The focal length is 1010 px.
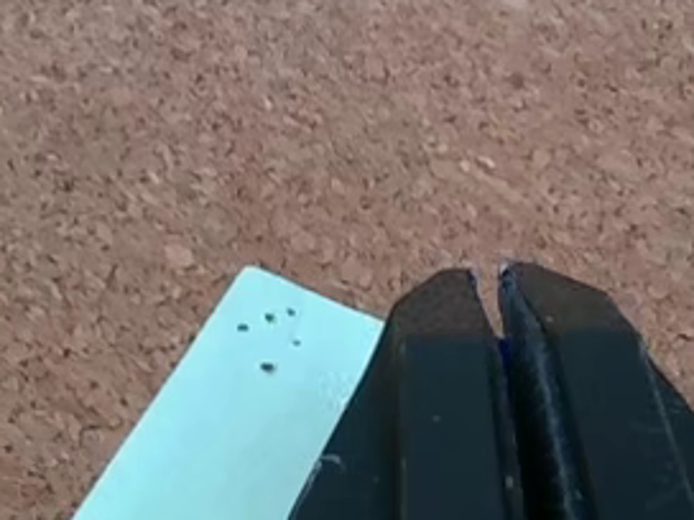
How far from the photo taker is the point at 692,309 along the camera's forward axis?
11.8 cm

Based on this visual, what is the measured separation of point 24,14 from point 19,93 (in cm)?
1.5

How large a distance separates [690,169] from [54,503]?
0.285 ft

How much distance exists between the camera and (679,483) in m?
0.066

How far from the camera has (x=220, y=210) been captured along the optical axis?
0.412ft

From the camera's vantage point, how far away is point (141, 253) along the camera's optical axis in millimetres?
122

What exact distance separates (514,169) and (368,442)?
0.063m

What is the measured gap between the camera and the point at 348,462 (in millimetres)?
73

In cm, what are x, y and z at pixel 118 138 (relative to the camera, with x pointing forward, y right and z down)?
(13.2, -3.0, -1.6)

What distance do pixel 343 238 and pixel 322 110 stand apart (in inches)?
0.82

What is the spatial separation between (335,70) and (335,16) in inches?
0.42

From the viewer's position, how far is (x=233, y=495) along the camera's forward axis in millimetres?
105

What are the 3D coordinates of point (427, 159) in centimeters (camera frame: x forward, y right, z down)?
(13.0, 1.1, -1.3)

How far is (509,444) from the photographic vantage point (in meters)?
0.070

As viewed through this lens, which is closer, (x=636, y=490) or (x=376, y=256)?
(x=636, y=490)

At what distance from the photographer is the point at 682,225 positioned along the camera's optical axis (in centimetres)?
12.4

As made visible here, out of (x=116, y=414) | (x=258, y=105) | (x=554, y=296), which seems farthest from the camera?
(x=258, y=105)

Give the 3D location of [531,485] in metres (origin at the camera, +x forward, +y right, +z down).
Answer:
(0.074, 0.014, 0.017)

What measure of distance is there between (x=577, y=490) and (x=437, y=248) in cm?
5.8

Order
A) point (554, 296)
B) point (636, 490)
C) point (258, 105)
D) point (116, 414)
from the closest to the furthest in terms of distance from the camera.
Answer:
point (636, 490) < point (554, 296) < point (116, 414) < point (258, 105)

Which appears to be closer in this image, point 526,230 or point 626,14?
point 526,230

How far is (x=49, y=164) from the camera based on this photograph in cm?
12.9

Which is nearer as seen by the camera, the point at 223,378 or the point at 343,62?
the point at 223,378
